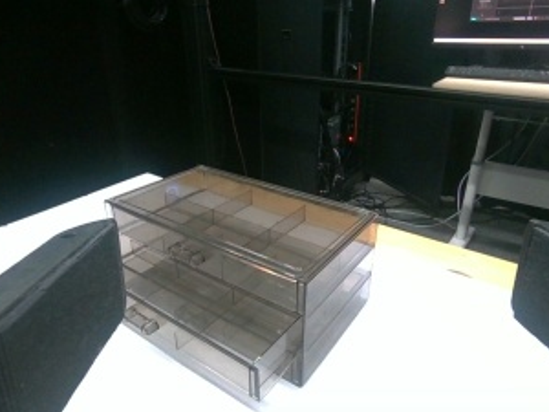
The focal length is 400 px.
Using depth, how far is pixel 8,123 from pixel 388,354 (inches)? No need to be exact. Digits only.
49
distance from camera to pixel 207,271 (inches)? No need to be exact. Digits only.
13
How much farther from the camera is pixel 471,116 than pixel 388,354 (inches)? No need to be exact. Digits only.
61
